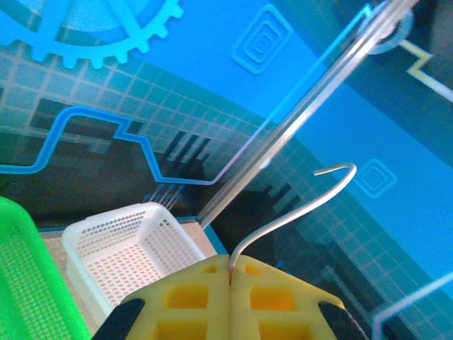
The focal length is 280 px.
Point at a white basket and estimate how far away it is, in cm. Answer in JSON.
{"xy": [122, 249], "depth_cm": 63.3}
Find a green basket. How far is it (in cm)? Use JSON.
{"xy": [38, 309], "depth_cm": 40.7}
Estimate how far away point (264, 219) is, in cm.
83.4
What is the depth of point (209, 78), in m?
0.526
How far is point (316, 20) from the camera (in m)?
0.563
